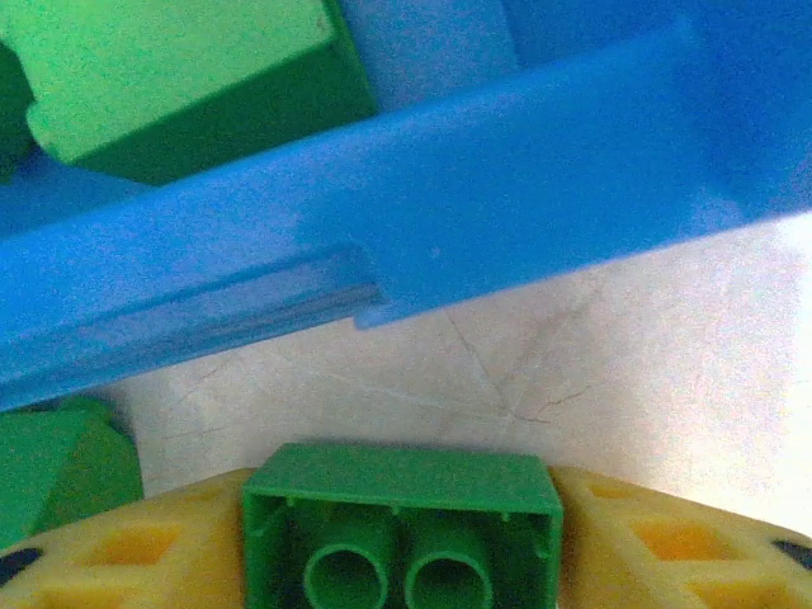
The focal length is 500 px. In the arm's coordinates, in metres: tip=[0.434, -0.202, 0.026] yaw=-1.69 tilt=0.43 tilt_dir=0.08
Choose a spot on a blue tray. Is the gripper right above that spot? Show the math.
Blue tray: pixel (533, 178)
Where the gripper would land: (403, 494)
Error right in the picture ~ 0.015 m
Error up in the picture ~ 0.047 m
Picture right, in the arm's axes = (cos(yaw), sin(yaw)) = (cos(-1.69), sin(-1.69)) = (-0.119, -0.993)
Picture up, in the arm's axes = (-sin(yaw), cos(yaw)) = (0.993, -0.119)
Move = error right * picture right + error up * picture up = 0.015 * (-0.119, -0.993) + 0.047 * (0.993, -0.119) = (0.045, -0.020) m
Goal = tip + move = (0.434, -0.202) + (0.045, -0.020) = (0.479, -0.222) m
Distance to move = sqrt(0.045**2 + (-0.020)**2) = 0.049 m
Lined up (within 0.02 m)? 0.049 >= 0.02, so no
